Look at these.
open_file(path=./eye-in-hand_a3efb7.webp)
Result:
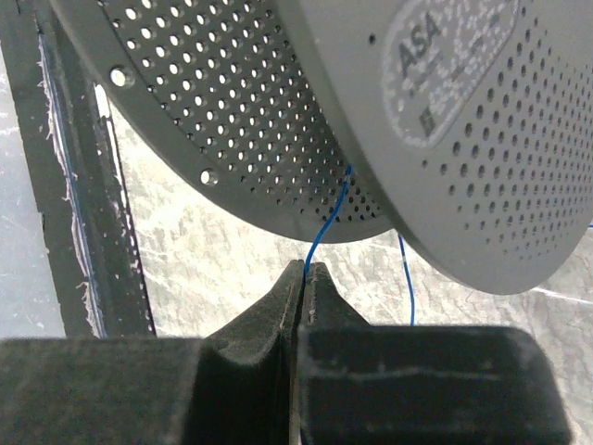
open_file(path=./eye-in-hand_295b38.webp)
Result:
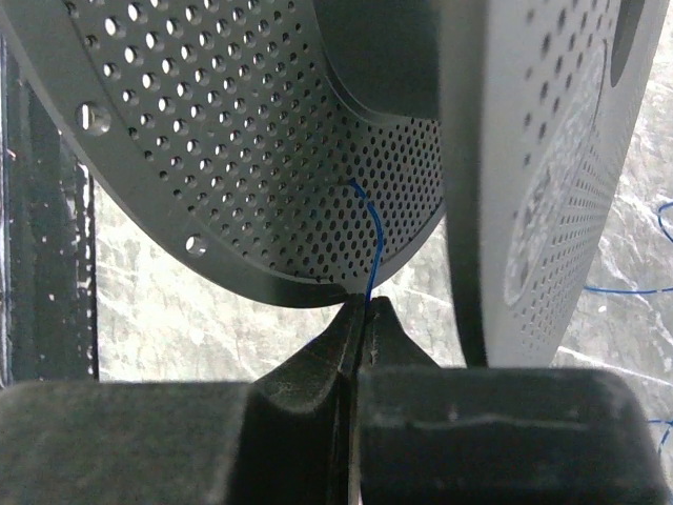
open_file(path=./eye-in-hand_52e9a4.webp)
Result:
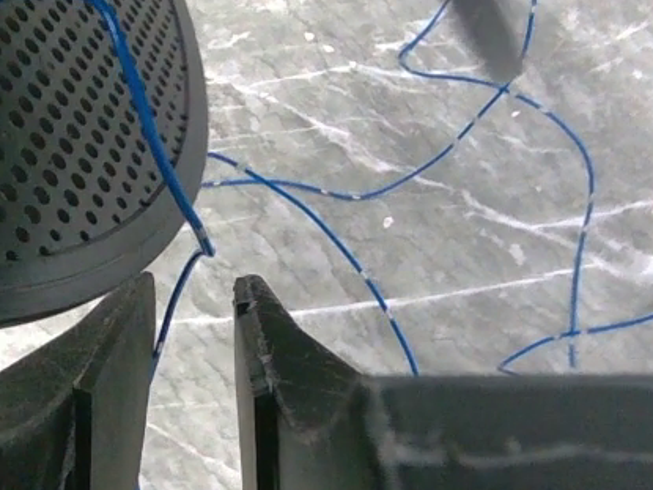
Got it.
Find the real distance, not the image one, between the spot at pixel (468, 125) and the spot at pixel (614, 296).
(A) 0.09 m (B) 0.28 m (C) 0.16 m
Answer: A
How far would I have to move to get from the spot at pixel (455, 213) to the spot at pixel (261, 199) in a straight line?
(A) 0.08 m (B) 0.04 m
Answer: A
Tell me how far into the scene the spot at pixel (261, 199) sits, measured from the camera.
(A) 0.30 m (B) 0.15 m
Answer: A
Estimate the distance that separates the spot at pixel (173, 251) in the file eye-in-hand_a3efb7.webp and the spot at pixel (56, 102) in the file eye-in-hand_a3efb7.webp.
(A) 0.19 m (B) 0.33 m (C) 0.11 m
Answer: A
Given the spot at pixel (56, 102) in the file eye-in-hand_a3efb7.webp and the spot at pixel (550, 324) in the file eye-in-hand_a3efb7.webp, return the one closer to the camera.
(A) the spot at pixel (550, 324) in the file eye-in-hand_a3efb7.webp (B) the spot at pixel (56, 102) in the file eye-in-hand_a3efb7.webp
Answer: A
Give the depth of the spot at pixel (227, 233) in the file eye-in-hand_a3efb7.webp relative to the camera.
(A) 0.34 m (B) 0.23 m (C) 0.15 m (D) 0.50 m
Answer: A
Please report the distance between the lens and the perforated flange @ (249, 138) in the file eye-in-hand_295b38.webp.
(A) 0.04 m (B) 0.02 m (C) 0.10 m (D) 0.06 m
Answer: C
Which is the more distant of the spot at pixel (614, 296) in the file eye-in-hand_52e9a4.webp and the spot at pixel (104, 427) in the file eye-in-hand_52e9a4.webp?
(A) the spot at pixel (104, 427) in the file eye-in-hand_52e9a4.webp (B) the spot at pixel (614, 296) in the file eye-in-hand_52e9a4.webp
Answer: B
